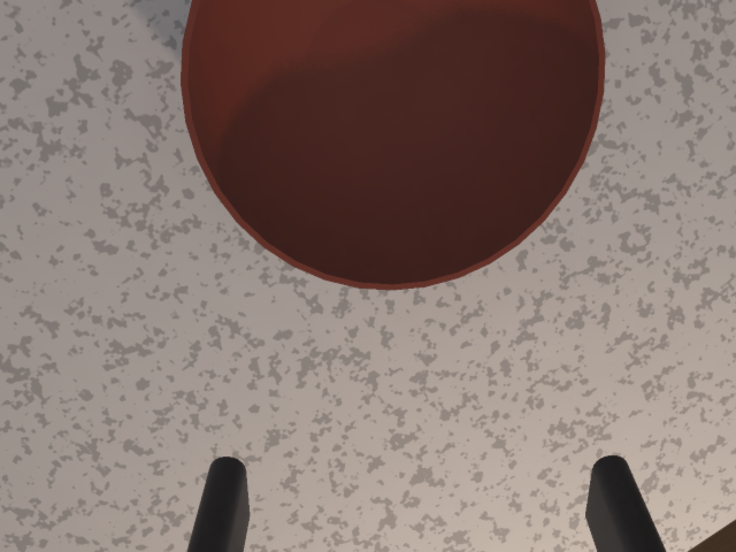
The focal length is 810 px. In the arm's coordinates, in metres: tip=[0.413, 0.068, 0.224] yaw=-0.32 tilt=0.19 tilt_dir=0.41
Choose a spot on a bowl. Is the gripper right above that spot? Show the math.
Bowl: at (391, 127)
Spot straight below the gripper: (313, 196)
Gap right in the image ≈ 0.042 m
Gap up in the image ≈ 0.031 m
Image right, in the arm's axes = (cos(yaw), sin(yaw)) = (cos(-0.32), sin(-0.32)) = (0.949, -0.315)
Image up, in the arm's axes = (-sin(yaw), cos(yaw)) = (0.315, 0.949)
Move = gap right · image right + gap up · image up = 0.042 · (0.949, -0.315) + 0.031 · (0.315, 0.949) = (0.050, 0.016) m
Goal = tip + move = (0.413, 0.068) + (0.050, 0.016) = (0.463, 0.084) m
Length of the move = √(0.050² + 0.016²) = 0.052 m
Lined up (within 0.02 m)? 0.052 ≥ 0.02, so no
